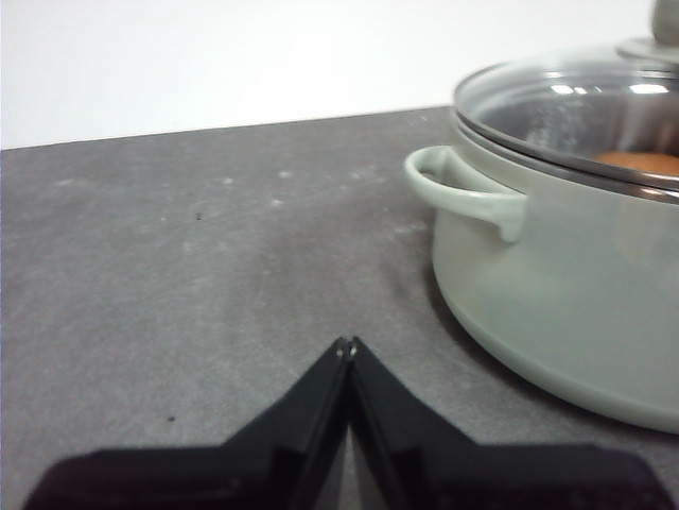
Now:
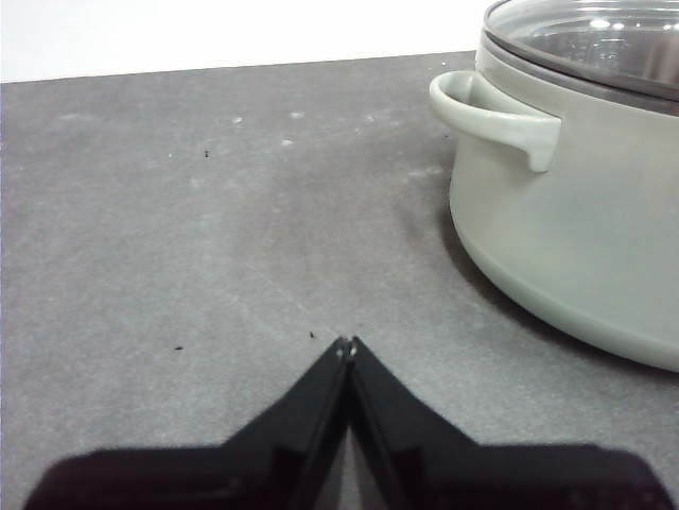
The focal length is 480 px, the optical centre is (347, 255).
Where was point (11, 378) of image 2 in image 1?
[6, 456]
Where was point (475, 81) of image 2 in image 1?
[448, 155]
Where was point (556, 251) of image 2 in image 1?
[532, 315]
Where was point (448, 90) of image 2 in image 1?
[423, 166]
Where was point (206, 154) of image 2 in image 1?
[198, 217]
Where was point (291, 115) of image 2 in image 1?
[280, 174]
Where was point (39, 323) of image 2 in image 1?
[34, 397]
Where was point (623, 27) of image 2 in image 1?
[585, 92]
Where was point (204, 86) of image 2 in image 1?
[195, 148]
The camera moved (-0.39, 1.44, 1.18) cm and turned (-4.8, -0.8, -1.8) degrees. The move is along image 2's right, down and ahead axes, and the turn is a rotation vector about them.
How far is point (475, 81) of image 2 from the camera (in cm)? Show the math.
Match in image 1: (448, 155)
Lens distortion: small
Corrected for the turn = (448, 155) rotated by (4.8, 0.8, 1.8) degrees = (461, 115)
Shift in y = 115 - 81 = 34 px
Pixels from centre = 115 - 255 = -140 px
Depth = (focal length · move down - pixels from centre · move ahead) / shift = (480 · 1.44 - (-140) · 1.18) / 34 = (691.2 - (-165.2)) / 34 = 856.4 / 34 = 25.2 cm
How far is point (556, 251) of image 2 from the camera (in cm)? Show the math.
Match in image 1: (532, 315)
Lens distortion: small
Corrected for the turn = (532, 315) rotated by (4.8, 0.8, 1.8) degrees = (537, 281)
Shift in y = 281 - 251 = 30 px
Pixels from centre = 281 - 255 = 26 px
Depth = (focal length · move down - pixels from centre · move ahead) / shift = (480 · 1.44 - 26 · 1.18) / 30 = (691.2 - 30.68) / 30 = 660.52 / 30 = 22.0 cm
